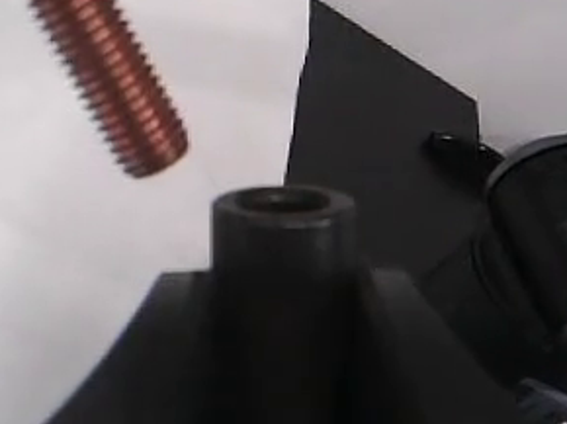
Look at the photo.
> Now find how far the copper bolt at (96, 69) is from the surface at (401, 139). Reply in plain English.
The estimated distance from the copper bolt at (96, 69) to the surface at (401, 139) is 61.1 centimeters.
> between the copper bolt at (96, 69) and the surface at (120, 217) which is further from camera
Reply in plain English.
Of the copper bolt at (96, 69) and the surface at (120, 217), the more distant from the viewpoint is the surface at (120, 217).
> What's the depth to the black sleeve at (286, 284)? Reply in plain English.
Looking through the camera, the black sleeve at (286, 284) is about 10.6 centimeters away.
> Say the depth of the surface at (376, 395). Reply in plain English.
The distance between the lens and the surface at (376, 395) is 9.9 centimeters.
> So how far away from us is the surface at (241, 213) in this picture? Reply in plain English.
In this image, the depth of the surface at (241, 213) is roughly 10.6 centimeters.
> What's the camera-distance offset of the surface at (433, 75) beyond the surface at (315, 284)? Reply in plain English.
The depth of the surface at (433, 75) exceeds that of the surface at (315, 284) by 67.6 centimeters.
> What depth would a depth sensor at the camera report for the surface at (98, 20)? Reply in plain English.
The depth at the surface at (98, 20) is 9.3 centimeters.
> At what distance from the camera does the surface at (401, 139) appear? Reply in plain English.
From the look of it, the surface at (401, 139) is 69.4 centimeters from the camera.
